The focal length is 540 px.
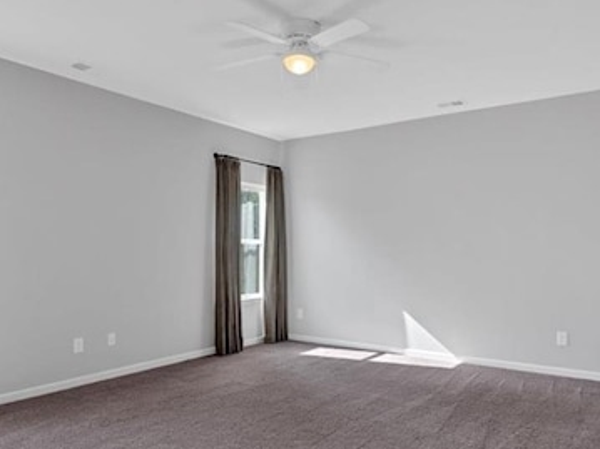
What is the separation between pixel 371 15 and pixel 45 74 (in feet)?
9.13

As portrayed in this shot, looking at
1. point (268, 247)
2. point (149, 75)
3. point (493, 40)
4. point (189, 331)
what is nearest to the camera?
point (493, 40)

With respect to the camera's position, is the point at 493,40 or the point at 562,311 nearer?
the point at 493,40

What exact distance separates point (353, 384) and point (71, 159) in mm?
3135

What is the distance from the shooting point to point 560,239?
5082mm

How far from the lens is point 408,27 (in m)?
3.58

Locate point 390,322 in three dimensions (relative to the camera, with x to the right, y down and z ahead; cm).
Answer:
(104, 115, 616)

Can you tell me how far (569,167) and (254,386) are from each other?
3.53 meters

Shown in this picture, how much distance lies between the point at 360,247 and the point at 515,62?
9.36ft

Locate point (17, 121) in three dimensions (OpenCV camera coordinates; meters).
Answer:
(-2.22, -0.80, 4.33)

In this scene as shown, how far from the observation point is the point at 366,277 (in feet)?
20.9

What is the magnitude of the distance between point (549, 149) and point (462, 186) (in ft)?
2.97

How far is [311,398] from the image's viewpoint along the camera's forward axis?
4.28 m

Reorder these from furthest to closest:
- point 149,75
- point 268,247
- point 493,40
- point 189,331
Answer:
point 268,247
point 189,331
point 149,75
point 493,40

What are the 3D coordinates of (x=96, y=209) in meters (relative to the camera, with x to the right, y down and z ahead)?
(-1.82, -0.12, 4.88)

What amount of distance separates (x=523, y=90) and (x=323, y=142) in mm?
2557

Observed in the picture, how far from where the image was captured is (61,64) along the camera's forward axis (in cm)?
440

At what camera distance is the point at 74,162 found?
15.5 feet

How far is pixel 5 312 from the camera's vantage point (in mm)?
4183

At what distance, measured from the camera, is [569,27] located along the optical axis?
3557 mm

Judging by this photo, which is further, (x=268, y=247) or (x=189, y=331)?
(x=268, y=247)

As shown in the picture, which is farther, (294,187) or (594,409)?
(294,187)

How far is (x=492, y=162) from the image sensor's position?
5.51 metres
